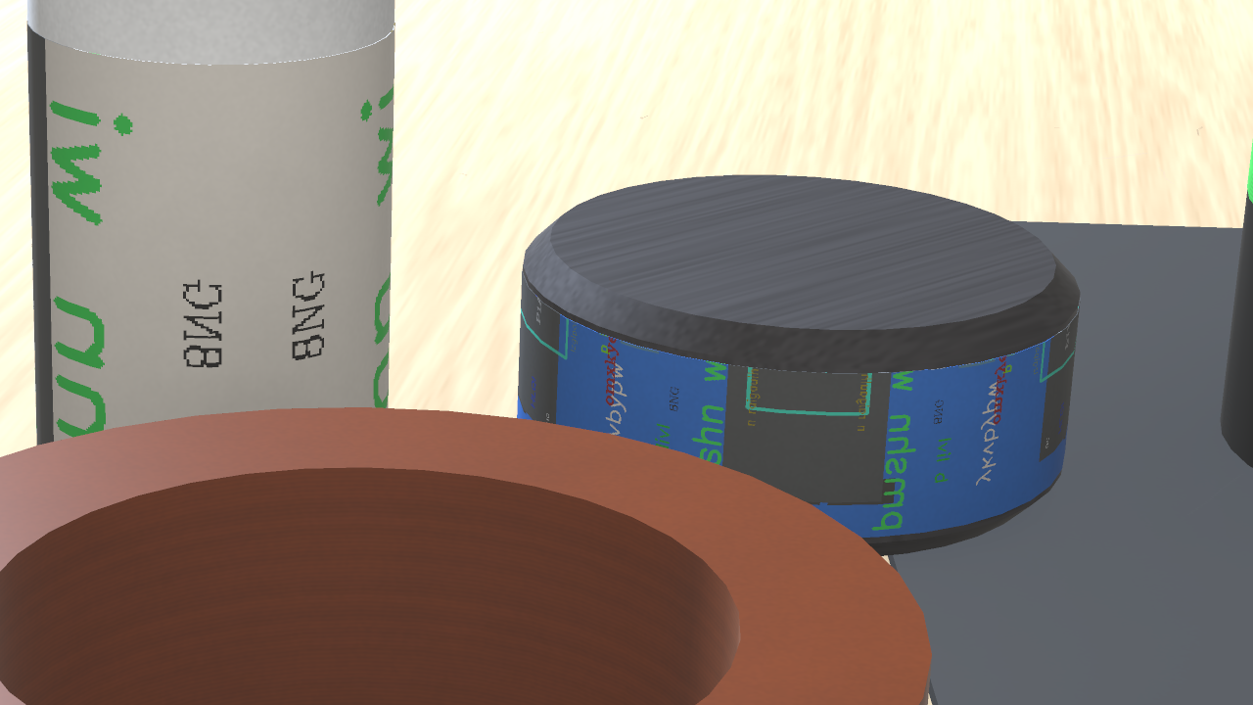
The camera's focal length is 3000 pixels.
the can near (812, 345) further than 20 cm from cam
Write 1 for yes and 0 for no.
=> 1
Okay, how far behind the surface at (652, 569) does the surface at (942, 554) sit? Reply in plain English.
=> Depth-wise, the surface at (942, 554) exceeds the surface at (652, 569) by 11.1 cm.
Looking at this photo, would you say the surface at (971, 508) is nearer to the camera than the surface at (771, 511)? Write 1 for yes and 0 for no.
=> 0
Report the depth value at the surface at (1229, 92). Reply in plain English.
=> From the viewpoint of this photo, the surface at (1229, 92) is 71.1 cm away.
Depth of the surface at (891, 446) from the viewer? Reply in plain English.
=> The distance between the lens and the surface at (891, 446) is 42.5 cm.
Could you estimate how far the surface at (1003, 581) is from the camera? Reply in plain English.
=> Looking through the camera, the surface at (1003, 581) is about 42.9 cm away.
Judging from the image, how far is the surface at (971, 508) from the can near (812, 345)? Reply in plain English.
=> Taking depth into account, the surface at (971, 508) and the can near (812, 345) are 3.6 cm apart.
Give the 3D distance separating the surface at (1003, 581) and the surface at (652, 569). Reply in plain English.
=> The actual distance between the surface at (1003, 581) and the surface at (652, 569) is close to 11.6 cm.
